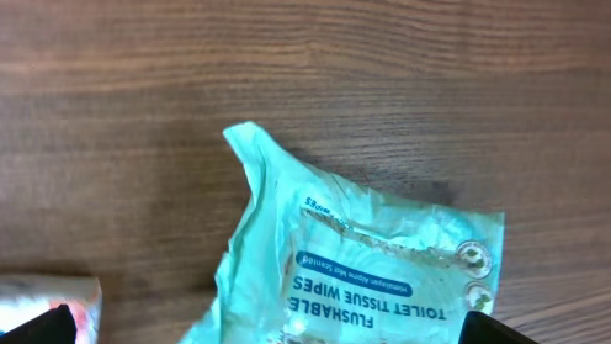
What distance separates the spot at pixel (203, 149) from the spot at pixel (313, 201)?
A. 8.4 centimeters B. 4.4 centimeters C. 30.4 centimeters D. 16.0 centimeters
B
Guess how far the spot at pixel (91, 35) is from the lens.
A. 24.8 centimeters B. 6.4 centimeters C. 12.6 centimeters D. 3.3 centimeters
C
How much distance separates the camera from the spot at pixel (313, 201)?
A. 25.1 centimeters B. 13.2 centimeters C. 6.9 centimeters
B
